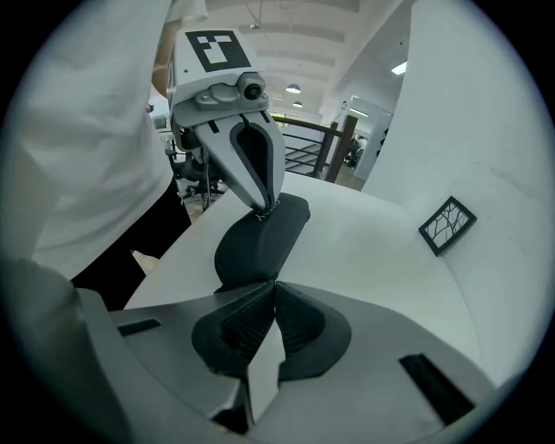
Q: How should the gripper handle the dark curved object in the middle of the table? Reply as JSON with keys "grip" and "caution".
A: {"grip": "close the jaws gently on the near end", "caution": "the other gripper is touching the far end, so don't pull until it lets go"}
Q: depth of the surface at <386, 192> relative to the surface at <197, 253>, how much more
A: 39.5 cm
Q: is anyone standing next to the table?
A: Yes, on the left.
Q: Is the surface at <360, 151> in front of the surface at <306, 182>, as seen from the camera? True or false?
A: false
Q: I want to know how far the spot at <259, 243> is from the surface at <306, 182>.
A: 33.1 cm
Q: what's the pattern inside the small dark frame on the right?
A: It has dark, branching lines over a pale background.
